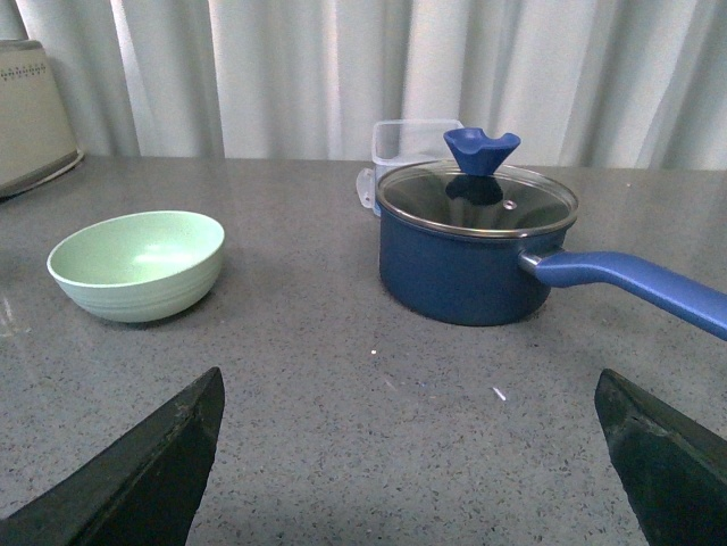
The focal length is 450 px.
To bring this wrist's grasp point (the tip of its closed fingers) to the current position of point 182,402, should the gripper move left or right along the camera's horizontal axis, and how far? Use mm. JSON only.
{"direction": "left", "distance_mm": 42}

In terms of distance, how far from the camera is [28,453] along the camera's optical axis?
26.7cm

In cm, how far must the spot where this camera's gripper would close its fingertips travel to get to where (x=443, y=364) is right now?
24.5

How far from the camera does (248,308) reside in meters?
0.395

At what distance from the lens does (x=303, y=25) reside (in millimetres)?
700

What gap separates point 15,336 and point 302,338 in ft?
0.761

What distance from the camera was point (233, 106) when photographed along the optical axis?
75.0 centimetres

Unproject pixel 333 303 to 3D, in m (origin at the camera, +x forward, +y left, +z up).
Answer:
(0.405, 0.027, -0.022)

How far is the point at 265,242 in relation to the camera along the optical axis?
0.508 m

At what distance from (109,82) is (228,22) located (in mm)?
245

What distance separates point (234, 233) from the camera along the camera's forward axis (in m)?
0.529

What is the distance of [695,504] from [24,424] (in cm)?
34.8

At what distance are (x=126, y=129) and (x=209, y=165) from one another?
0.599 ft

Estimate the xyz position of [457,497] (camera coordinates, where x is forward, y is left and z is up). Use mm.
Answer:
(244, -50, -119)

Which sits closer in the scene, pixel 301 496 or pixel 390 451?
pixel 301 496

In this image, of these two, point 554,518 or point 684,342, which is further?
point 684,342

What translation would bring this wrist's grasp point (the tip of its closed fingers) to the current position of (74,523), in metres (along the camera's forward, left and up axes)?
(-0.041, 0.046, -0.010)

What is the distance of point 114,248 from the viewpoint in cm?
41.1

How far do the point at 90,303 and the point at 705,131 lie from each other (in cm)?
91.7

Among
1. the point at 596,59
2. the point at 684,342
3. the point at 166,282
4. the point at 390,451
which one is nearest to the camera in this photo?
the point at 390,451

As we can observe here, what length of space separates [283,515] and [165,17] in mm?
746

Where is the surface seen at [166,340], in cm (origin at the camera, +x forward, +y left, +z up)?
(35.7, 15.7, -4.9)

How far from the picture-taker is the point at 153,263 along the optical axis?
43.3 centimetres

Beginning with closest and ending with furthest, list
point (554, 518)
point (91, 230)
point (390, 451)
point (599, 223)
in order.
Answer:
point (554, 518) → point (390, 451) → point (91, 230) → point (599, 223)

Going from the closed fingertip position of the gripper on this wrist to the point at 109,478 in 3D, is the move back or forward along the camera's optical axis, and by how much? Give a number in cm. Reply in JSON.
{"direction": "back", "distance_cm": 3.4}

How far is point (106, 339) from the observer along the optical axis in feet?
1.176

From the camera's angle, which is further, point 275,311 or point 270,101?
point 270,101
